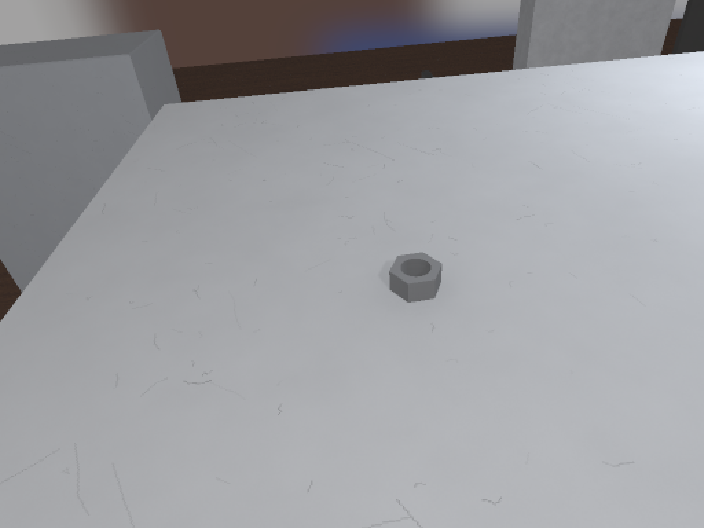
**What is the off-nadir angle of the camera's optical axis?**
53°.

